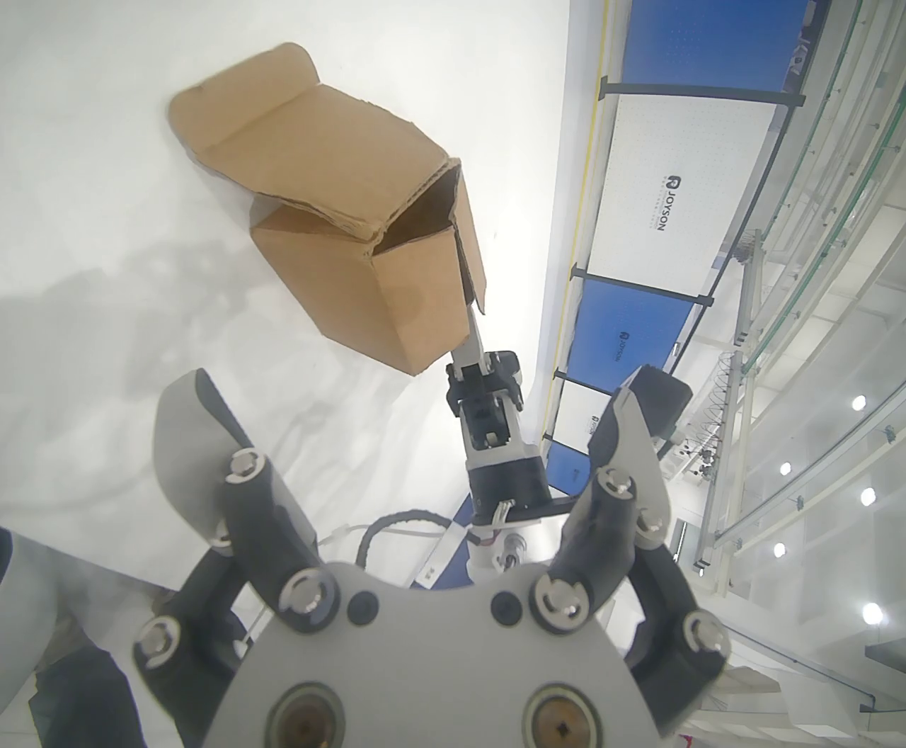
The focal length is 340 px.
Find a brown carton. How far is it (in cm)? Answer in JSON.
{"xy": [369, 237], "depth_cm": 13.2}
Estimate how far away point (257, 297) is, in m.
0.184
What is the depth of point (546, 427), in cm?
516.1
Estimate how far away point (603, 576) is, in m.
0.067
